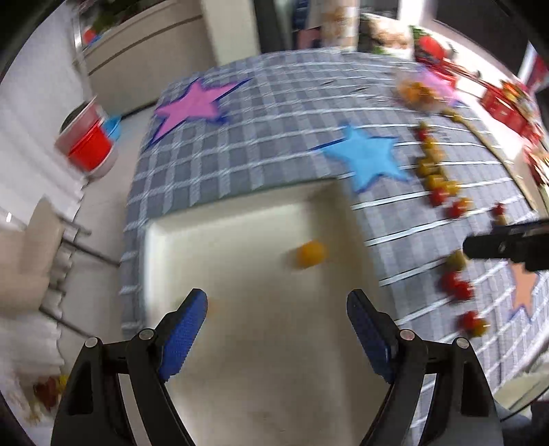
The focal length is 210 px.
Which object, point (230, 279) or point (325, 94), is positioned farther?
point (325, 94)

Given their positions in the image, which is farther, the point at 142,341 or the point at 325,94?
the point at 325,94

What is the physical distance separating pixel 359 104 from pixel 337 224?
23.9 centimetres

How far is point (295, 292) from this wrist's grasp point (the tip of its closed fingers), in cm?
6.2

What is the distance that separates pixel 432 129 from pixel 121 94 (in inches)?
81.26

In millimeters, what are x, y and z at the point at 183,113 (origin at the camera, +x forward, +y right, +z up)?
(325, -176, 227)

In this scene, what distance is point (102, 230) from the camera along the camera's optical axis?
35.96 inches

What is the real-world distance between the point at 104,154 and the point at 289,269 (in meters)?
1.536

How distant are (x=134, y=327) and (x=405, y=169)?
0.387 m

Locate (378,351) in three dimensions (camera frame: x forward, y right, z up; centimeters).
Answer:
(6.6, 4.0, -4.6)

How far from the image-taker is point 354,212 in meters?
0.186

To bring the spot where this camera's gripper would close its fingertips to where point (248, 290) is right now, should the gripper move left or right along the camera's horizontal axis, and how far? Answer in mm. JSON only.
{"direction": "left", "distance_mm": 25}

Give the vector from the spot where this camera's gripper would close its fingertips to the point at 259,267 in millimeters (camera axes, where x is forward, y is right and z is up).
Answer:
(69, -16, 3)

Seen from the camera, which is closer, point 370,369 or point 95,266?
point 370,369

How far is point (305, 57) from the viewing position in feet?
1.269

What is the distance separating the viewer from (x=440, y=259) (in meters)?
0.185

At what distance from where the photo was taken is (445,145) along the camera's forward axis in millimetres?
249

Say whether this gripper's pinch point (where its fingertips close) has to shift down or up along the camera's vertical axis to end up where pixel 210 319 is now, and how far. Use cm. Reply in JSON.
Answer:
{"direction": "down", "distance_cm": 4.7}

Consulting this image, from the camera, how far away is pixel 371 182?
230mm

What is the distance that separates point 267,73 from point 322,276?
0.423 metres

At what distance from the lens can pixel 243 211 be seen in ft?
0.726

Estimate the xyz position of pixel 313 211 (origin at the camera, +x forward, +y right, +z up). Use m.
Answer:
(0.219, 0.039, 0.024)

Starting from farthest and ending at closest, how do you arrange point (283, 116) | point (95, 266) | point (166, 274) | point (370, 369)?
point (95, 266), point (283, 116), point (166, 274), point (370, 369)

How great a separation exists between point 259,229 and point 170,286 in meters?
0.114

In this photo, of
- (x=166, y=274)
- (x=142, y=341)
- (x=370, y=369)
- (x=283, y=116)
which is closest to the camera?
(x=142, y=341)

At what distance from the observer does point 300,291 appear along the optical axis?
7.36 inches

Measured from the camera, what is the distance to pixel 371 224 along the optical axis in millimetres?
209
